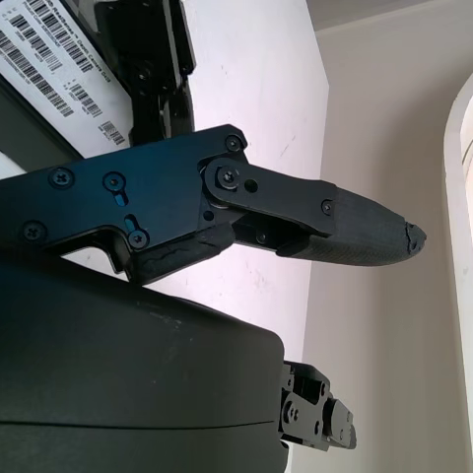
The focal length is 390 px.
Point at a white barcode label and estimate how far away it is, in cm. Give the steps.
Pixel: (36, 44)
Edges: (27, 101), (90, 41)
Span in the image = √((90 − 27)² + (101 − 41)²) = 87 px
Real span ≈ 3.7 cm
Depth = focal length × real span ÷ span in the image = 390 × 3.7 ÷ 87 = 16.6 cm
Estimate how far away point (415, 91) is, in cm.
83.4
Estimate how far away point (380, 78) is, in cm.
88.8
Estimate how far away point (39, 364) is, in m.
0.056
